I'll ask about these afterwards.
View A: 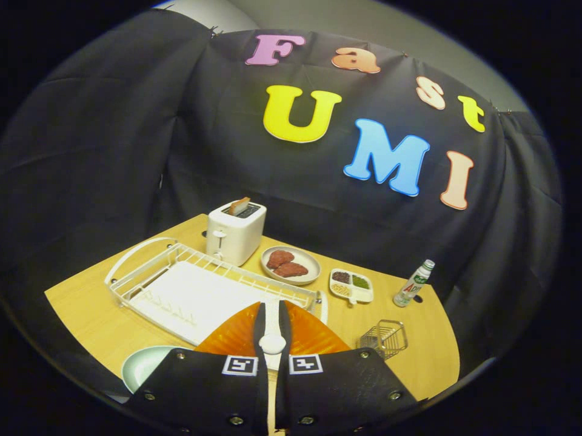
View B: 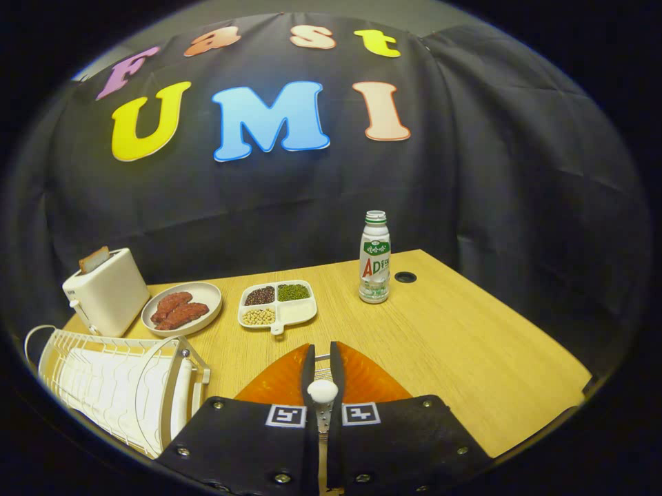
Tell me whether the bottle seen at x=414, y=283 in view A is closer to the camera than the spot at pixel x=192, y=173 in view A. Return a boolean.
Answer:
true
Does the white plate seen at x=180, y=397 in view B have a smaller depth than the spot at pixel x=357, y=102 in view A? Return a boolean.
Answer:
true
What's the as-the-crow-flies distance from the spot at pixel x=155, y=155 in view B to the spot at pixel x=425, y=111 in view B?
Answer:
956 millimetres
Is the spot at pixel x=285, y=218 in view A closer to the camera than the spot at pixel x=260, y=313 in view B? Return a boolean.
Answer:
false
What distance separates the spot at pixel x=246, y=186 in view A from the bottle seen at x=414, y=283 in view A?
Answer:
780 millimetres
